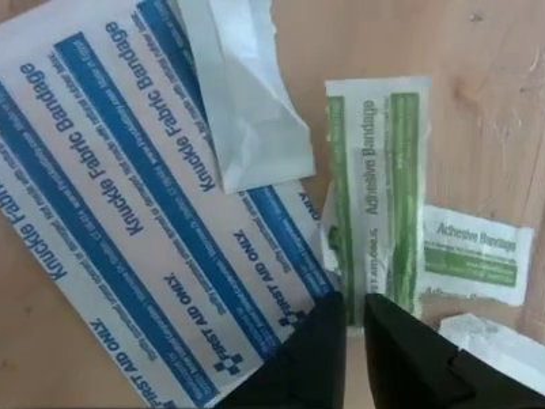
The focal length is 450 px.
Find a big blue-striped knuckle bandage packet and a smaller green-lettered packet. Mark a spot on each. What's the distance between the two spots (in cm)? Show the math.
Big blue-striped knuckle bandage packet: at (121, 204), depth ≈ 9.0 cm
Smaller green-lettered packet: at (475, 254), depth ≈ 11.5 cm
Difference across the image ≈ 8.1 cm
Depth difference = 11.5 − 9.0 = 2.5 cm
Total distance = √(difference across the image² + depth difference²) = √(8.1² + 2.5²) = 8.5 cm
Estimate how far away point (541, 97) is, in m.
0.118
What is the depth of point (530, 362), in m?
0.123
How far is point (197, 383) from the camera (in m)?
0.097
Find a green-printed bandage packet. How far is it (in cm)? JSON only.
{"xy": [374, 197], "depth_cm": 10.5}
